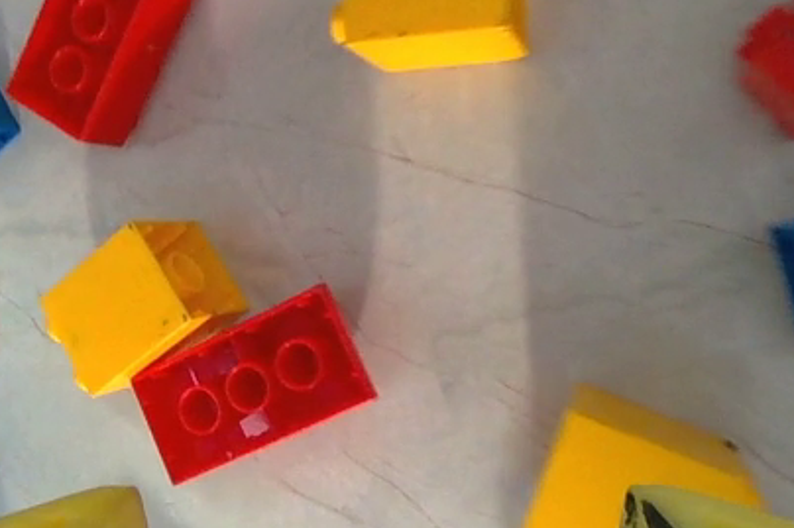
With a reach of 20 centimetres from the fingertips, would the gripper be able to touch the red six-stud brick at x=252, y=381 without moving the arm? Yep
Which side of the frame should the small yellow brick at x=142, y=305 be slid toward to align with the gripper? right
